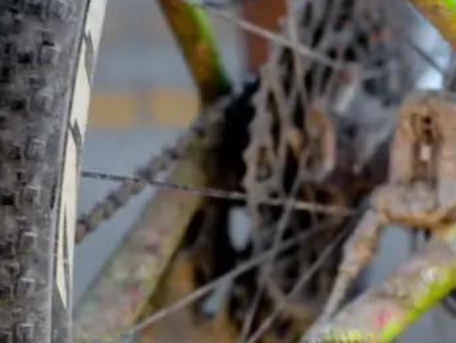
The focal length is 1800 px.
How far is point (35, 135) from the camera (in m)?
0.53
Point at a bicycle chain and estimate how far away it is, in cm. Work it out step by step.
Location: (162, 162)
Endpoints: (75, 236), (256, 80)
Apparent size = √((256 − 75)² + (236 − 80)²) = 239 px
Physical size ≈ 9.3 cm
Depth = focal length × physical size / apparent size = 1800 × 9.3 / 239 = 70.0 cm
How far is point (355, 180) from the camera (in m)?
0.75
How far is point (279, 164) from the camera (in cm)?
72.2
